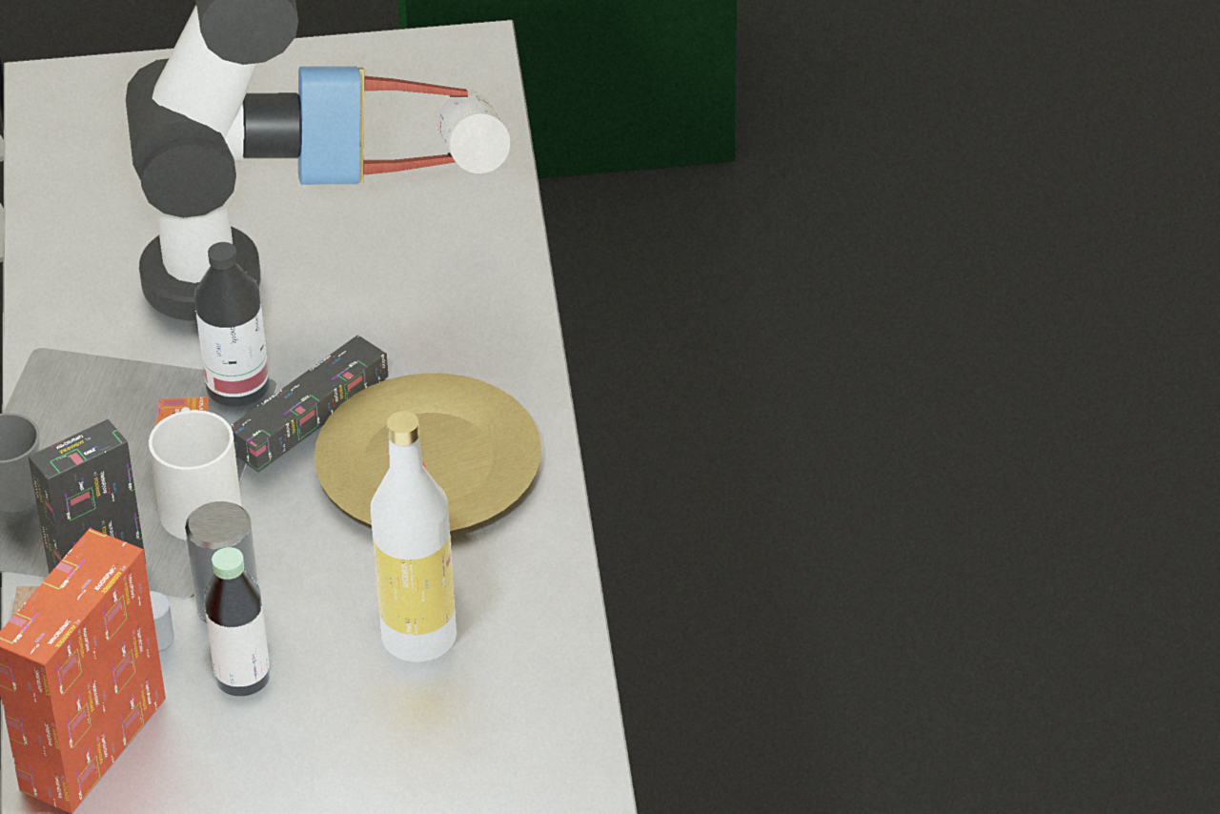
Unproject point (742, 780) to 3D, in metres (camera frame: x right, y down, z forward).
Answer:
(0.170, 0.478, 4.671)

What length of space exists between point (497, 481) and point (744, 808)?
0.956m

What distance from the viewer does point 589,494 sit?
5042mm

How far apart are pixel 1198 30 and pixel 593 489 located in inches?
54.40

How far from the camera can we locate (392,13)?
19.086 ft

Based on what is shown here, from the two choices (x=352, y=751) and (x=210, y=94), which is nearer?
(x=352, y=751)

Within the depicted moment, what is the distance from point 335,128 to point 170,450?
40.8 centimetres

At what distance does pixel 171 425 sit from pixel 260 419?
122 millimetres

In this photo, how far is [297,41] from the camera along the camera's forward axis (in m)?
4.387

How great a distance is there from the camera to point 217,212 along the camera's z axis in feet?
13.048

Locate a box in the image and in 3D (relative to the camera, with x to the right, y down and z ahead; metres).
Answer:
[307, 401], at (-0.323, -0.006, 3.884)

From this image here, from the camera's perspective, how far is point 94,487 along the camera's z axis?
3.653m

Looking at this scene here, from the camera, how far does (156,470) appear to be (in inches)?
147.33

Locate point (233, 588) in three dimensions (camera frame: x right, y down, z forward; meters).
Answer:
(-0.366, 0.177, 3.546)

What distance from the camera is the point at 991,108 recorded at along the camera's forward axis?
18.460ft

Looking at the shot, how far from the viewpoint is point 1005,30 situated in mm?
5763

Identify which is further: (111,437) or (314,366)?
(314,366)

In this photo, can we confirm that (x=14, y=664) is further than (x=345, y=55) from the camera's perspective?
No
